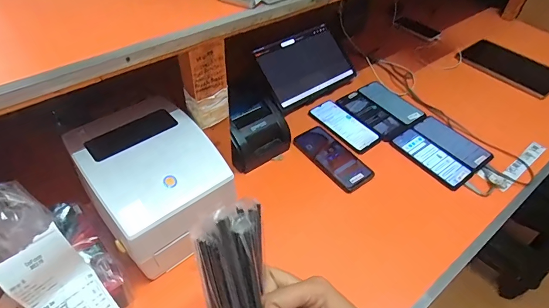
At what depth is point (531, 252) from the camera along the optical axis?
1316 millimetres

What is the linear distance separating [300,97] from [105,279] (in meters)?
0.56

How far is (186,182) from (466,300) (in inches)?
55.60

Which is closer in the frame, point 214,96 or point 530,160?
point 214,96

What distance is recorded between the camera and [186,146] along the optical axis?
0.52 m

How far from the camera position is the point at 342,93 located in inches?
34.43

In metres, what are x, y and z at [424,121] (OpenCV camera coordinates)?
(0.346, -0.075, 0.823)

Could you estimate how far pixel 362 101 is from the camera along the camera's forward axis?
2.849 ft

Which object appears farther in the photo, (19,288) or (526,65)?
(526,65)

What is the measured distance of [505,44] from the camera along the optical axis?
1.07m

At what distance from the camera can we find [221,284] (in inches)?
11.11

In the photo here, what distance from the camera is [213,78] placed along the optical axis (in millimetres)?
521

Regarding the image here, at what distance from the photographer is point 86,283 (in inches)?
18.39

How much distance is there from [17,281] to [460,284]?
1.49 metres

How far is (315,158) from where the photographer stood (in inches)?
28.99

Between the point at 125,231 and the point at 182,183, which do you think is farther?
the point at 182,183

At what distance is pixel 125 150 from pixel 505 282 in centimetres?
151.2

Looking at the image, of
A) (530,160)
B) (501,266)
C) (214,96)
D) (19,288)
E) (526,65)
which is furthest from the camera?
(501,266)

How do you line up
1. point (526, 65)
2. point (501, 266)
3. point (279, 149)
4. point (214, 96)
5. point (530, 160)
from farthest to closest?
point (501, 266), point (526, 65), point (530, 160), point (279, 149), point (214, 96)

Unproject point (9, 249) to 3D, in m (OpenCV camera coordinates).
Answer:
(-0.303, 0.110, 0.408)

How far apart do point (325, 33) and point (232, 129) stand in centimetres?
40.8

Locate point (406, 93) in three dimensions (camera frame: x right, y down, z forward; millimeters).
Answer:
(332, -152, 894)

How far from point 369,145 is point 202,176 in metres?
0.41
